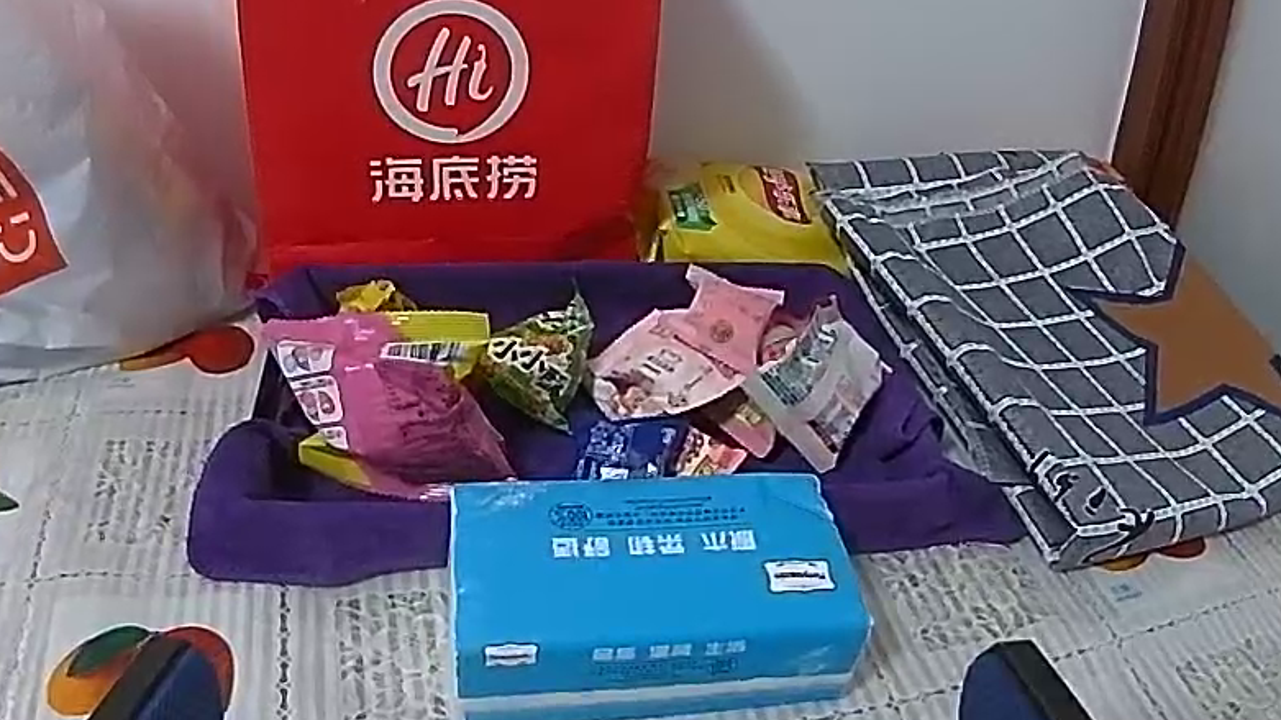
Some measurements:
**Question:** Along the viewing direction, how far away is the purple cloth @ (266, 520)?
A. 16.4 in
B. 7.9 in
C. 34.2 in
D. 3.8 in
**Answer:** A.

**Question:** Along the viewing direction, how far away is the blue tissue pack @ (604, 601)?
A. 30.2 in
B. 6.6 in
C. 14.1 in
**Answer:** C.

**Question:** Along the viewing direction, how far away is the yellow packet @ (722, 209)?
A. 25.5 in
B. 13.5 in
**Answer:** A.

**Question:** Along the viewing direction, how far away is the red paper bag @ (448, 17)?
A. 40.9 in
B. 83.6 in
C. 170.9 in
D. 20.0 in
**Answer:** D.

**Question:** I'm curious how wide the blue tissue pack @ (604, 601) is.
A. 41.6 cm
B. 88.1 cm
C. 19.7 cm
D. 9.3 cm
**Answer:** D.

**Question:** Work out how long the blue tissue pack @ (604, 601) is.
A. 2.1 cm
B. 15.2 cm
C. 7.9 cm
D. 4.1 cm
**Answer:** B.

